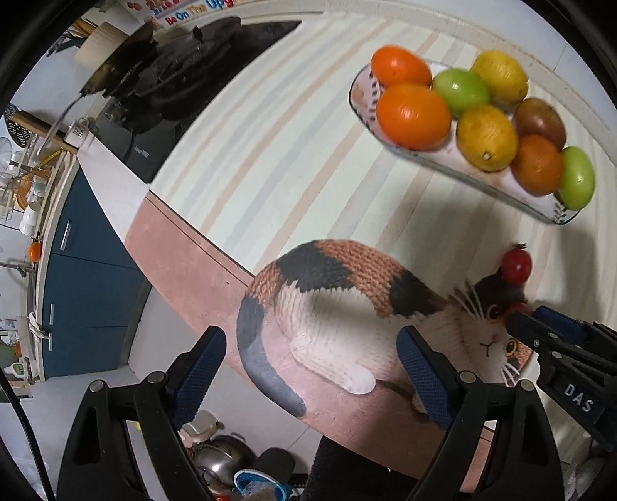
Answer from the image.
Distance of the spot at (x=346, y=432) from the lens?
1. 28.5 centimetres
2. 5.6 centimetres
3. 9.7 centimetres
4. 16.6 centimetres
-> 4.
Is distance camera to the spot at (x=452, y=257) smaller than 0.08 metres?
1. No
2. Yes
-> 1.
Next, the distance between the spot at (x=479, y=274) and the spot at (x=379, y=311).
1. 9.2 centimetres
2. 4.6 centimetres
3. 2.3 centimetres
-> 1.
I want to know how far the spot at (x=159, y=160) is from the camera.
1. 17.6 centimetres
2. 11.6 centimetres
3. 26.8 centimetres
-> 3.
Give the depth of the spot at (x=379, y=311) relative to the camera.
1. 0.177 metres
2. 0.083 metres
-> 1.
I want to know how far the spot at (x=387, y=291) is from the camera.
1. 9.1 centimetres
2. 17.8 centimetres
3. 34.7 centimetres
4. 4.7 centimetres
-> 2.
